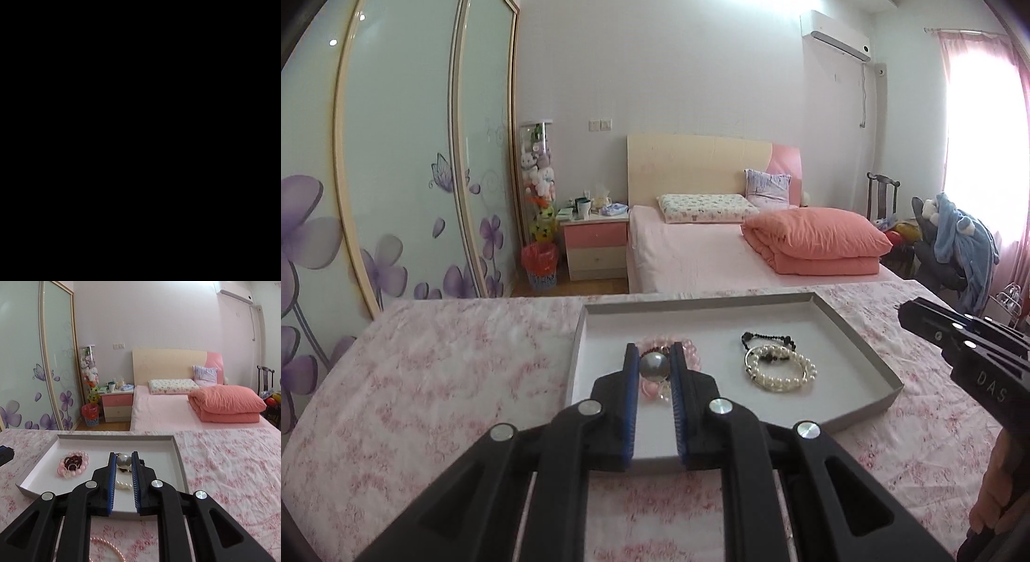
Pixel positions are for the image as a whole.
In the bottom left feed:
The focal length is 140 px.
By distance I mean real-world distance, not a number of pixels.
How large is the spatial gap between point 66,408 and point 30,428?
2.334 feet

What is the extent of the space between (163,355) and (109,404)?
1.087 m

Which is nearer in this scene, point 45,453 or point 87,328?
point 45,453

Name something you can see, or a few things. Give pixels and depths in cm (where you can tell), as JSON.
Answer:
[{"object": "like silver ball", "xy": [123, 461], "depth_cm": 12.8}, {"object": "dark red bead bracelet", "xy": [74, 461]}]

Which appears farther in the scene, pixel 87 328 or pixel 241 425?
pixel 87 328

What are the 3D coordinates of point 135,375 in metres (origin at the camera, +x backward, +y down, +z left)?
(-2.086, -0.693, 0.063)

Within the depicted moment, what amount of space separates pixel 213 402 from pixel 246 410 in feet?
1.147

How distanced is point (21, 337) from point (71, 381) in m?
1.080

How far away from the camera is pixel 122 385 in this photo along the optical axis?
208.0 cm

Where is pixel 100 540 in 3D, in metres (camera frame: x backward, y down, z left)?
(-0.153, 0.178, 0.053)

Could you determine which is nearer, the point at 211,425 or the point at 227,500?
the point at 227,500

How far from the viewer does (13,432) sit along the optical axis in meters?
0.447

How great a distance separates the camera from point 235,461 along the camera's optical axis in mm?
290

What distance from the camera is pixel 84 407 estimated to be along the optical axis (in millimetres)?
2013

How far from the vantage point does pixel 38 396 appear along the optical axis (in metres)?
1.186

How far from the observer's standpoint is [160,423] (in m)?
1.144

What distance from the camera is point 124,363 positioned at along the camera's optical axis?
2.097 metres

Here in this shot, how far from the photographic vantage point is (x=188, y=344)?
194.6 cm
